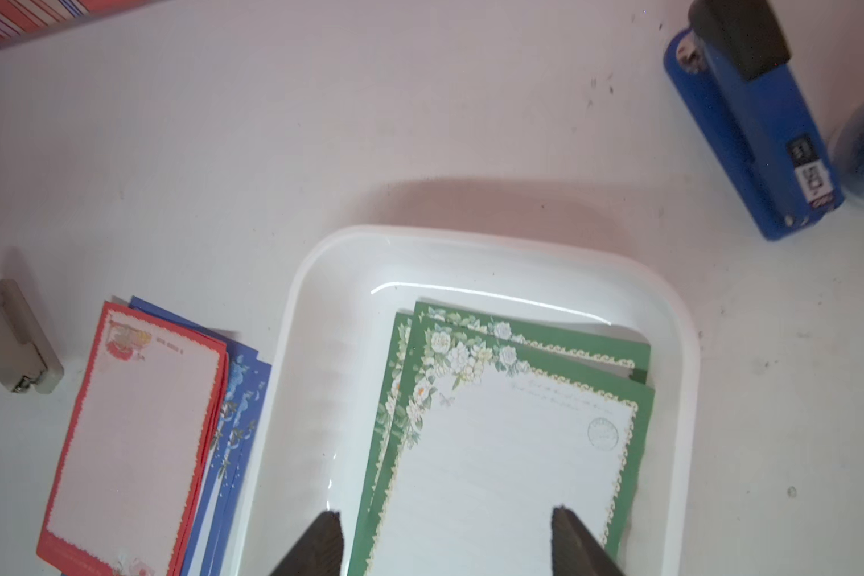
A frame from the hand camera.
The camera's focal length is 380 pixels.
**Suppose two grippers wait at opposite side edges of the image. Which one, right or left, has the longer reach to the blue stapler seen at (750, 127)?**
left

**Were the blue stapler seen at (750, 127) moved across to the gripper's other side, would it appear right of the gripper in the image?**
no

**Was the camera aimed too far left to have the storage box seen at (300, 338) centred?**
no

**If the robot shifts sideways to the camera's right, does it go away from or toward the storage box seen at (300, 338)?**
away from

